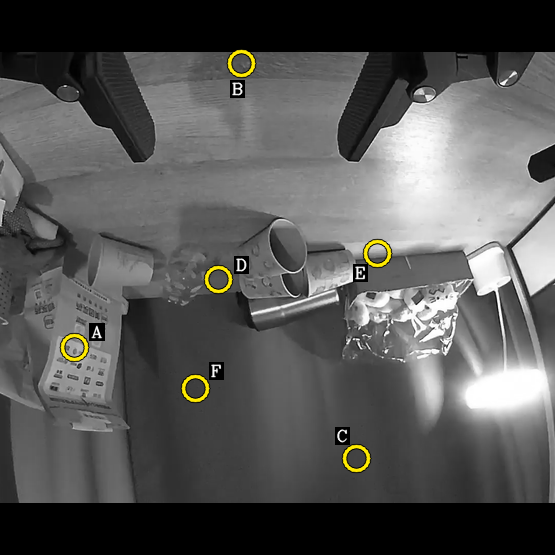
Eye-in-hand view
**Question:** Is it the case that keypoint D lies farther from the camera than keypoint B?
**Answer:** Yes

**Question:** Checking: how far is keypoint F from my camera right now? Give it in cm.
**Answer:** ~55.5 centimeters

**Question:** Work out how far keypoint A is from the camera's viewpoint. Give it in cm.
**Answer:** ~37.3 centimeters

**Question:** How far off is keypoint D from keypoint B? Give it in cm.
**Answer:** ~40.5 centimeters

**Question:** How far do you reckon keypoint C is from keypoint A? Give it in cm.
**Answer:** ~50.8 centimeters

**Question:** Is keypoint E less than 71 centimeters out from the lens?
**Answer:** Yes

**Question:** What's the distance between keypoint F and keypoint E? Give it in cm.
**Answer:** ~41.3 centimeters

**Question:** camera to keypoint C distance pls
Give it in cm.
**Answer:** ~50.9 centimeters

